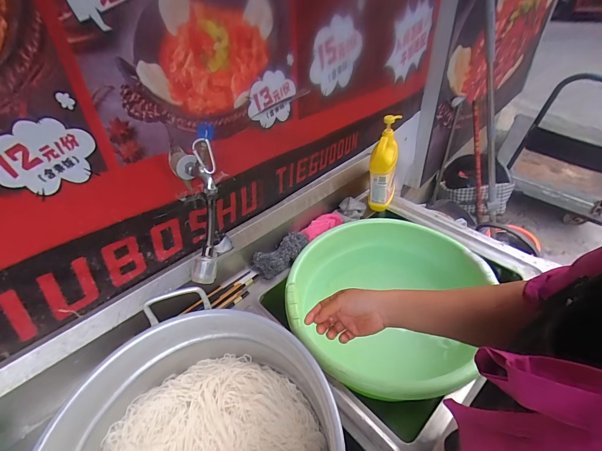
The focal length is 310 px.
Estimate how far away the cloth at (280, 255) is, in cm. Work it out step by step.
Endpoints: (254, 270), (307, 239)
True size ~ 16.0 cm
Size in pixels = sqrt((307 - 254)**2 + (270 - 239)**2) = 61 px
Distance from the camera = focal length * true size / size in pixels = 310 * 16.0 / 61 = 81.3 cm
